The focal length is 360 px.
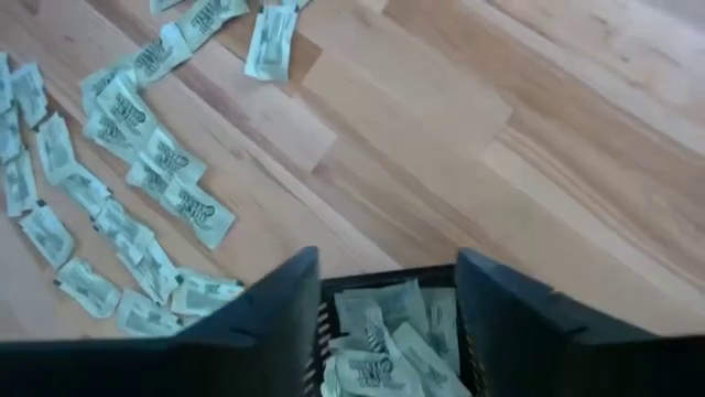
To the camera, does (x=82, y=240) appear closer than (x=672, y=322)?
No

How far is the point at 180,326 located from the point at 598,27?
0.367m

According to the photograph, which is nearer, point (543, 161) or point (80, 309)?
point (543, 161)

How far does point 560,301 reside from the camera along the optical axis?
71mm

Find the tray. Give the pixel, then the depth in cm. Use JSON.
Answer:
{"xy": [388, 282], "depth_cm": 23.2}

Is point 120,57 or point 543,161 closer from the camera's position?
point 543,161

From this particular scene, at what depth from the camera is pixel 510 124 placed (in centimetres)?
23.6

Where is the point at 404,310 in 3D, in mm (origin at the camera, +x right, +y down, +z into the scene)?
(28, 69, 224)

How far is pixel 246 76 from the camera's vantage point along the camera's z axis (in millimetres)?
283

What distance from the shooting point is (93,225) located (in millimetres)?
308

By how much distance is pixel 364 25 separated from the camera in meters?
0.262

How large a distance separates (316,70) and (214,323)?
238 mm

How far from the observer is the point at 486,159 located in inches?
9.37

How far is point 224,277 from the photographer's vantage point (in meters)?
0.279

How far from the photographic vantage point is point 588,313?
0.066 metres

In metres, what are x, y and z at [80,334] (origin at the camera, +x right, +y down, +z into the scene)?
(-0.241, 0.117, 0.307)

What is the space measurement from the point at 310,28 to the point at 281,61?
33 millimetres

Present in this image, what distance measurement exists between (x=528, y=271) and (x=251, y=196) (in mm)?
203
